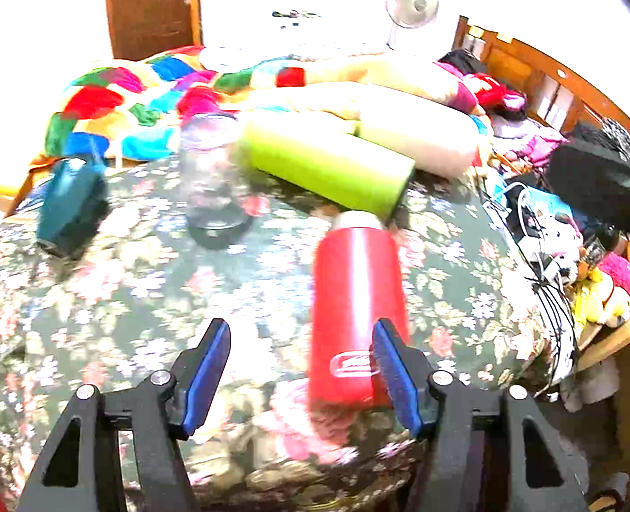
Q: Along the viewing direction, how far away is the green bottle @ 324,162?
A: 0.222 m.
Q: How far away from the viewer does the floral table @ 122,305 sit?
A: 0.184 m.
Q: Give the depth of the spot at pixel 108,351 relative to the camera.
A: 0.160 m.
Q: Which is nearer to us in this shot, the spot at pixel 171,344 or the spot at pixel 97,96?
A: The spot at pixel 171,344.
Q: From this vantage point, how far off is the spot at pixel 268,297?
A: 0.202 m.
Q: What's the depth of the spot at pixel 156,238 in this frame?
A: 0.222 m.
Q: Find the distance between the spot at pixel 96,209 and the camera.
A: 0.219 m.
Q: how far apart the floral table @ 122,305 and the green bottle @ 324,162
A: 0.208 m.
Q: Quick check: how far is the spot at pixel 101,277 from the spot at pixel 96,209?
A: 0.082 m.
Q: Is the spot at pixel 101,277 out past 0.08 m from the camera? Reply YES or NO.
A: YES.
